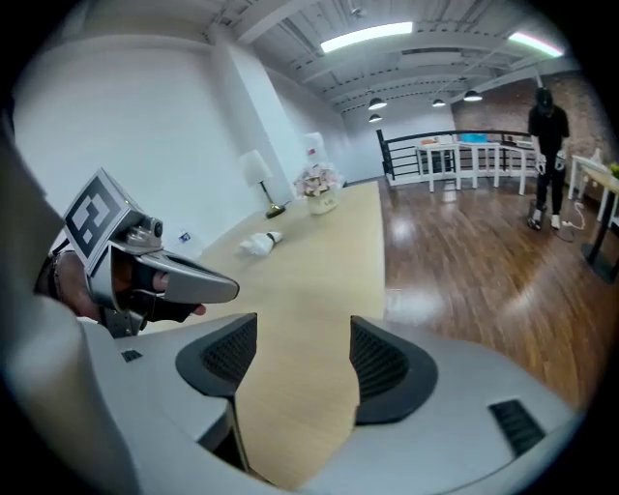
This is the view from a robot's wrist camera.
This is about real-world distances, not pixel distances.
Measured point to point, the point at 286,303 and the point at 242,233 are 26 inches apart.
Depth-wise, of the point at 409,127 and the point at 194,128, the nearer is the point at 194,128.
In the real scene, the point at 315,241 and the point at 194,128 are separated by 49 inches, point to point.
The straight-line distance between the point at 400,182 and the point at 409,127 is 148 inches.
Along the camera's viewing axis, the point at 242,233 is 31 inches out.
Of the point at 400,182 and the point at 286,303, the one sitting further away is the point at 400,182.
